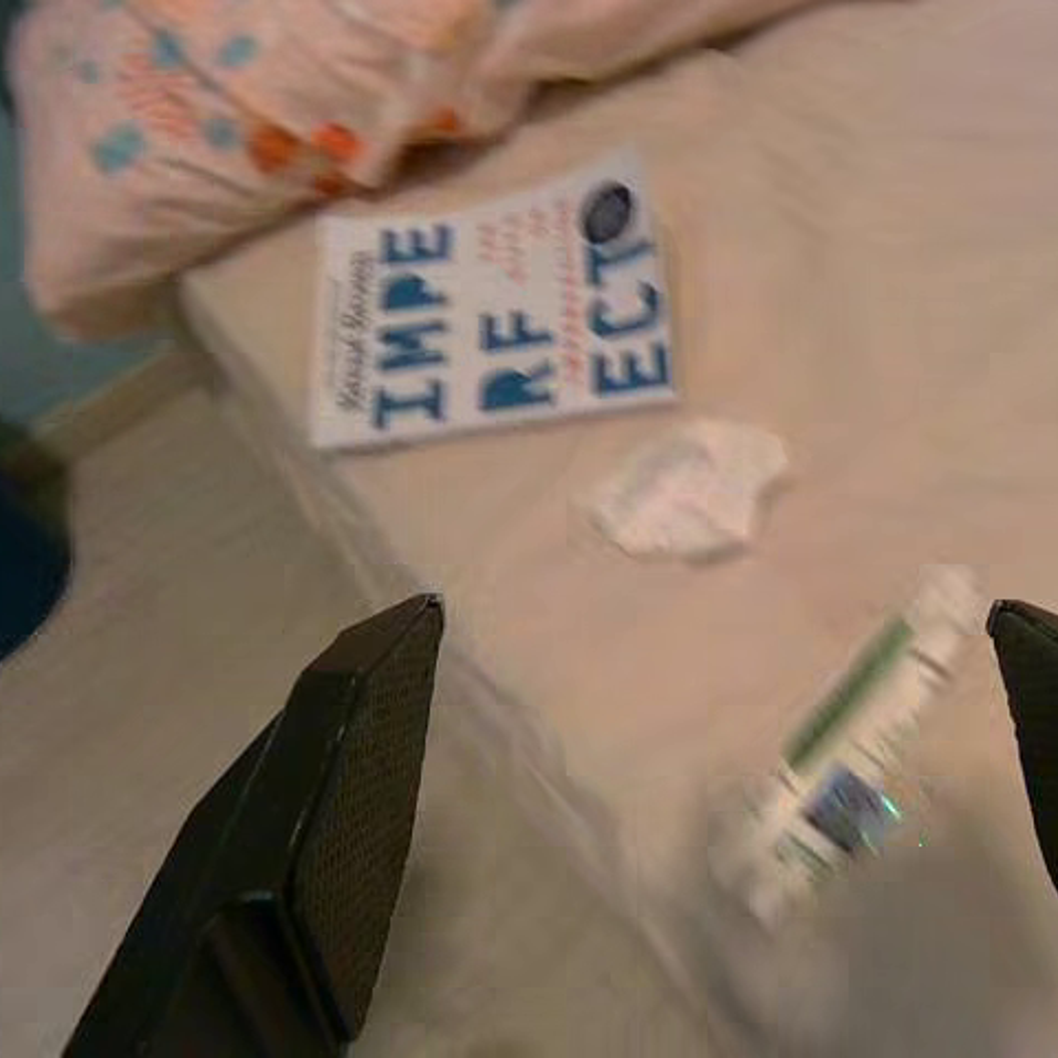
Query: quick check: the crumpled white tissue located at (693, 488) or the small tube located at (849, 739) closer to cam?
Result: The small tube
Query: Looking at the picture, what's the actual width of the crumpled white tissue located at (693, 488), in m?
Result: 0.078 m
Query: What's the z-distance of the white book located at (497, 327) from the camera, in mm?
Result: 457 mm
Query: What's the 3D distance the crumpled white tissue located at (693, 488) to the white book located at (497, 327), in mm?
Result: 147 mm
